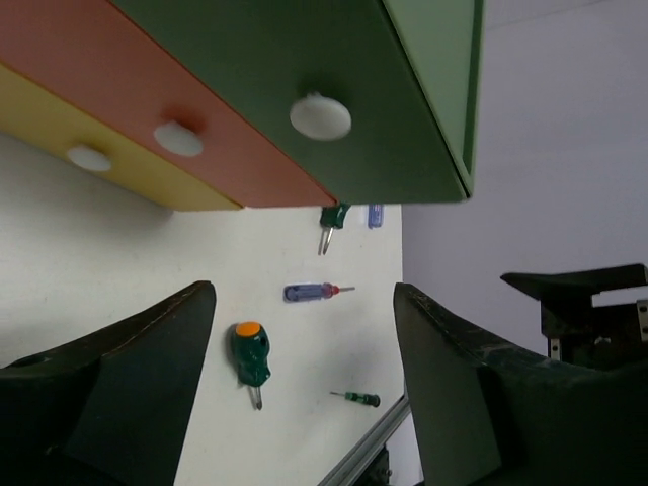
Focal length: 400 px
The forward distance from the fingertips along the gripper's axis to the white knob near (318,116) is 4.3cm.
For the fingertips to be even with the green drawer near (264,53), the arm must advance 4.6cm.
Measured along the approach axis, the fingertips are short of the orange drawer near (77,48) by 5.9cm.
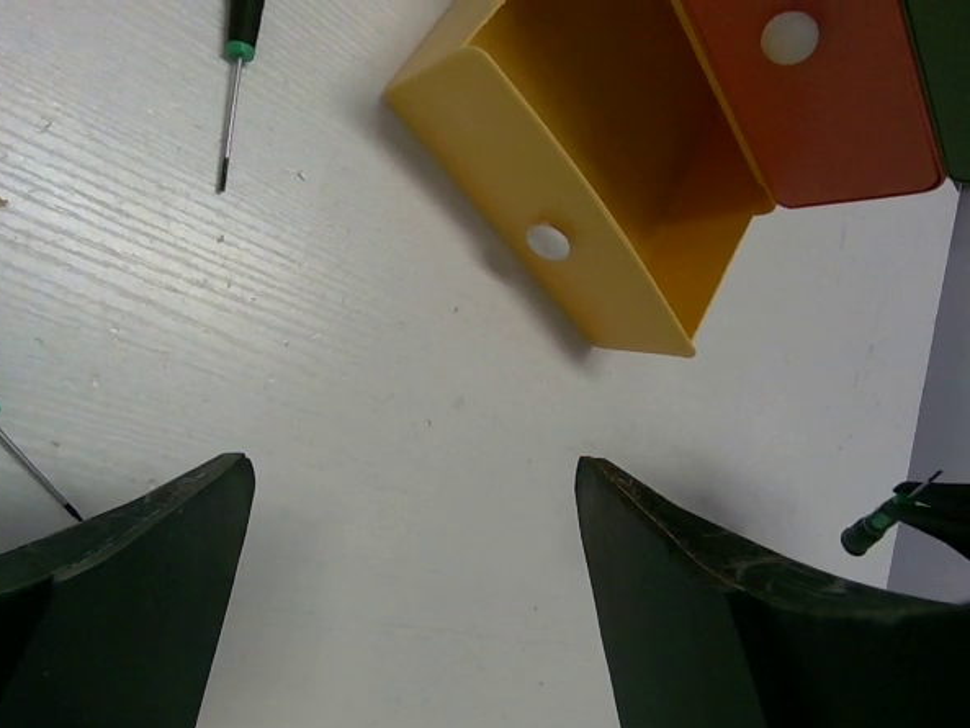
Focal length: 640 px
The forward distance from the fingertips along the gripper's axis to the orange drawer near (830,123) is 19.2cm.
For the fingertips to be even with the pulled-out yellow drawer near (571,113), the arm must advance 25.3cm.
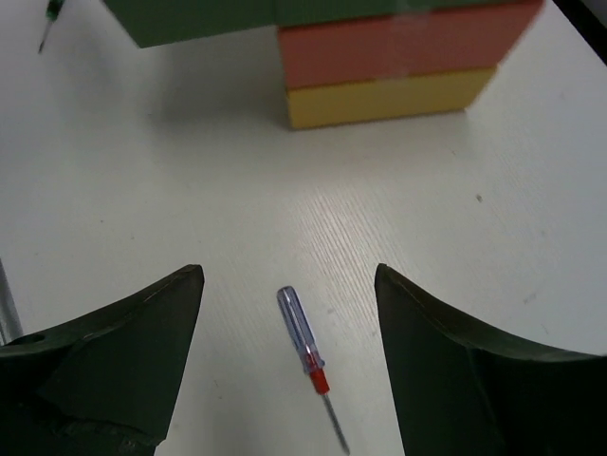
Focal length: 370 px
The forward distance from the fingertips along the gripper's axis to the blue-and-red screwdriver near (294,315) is 8.3cm.
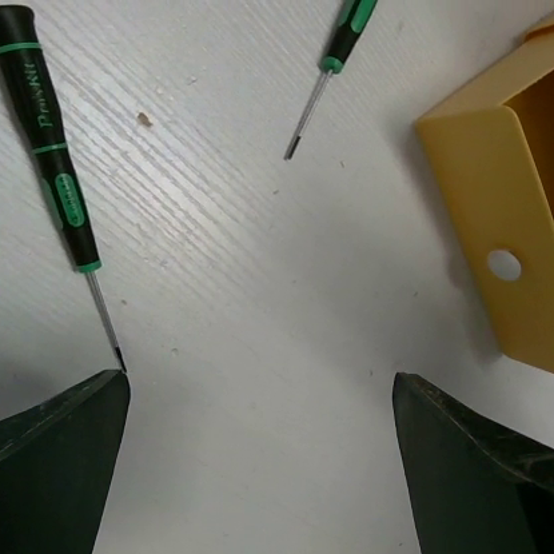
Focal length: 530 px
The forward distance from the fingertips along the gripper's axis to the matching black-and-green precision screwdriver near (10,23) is 11.4cm.
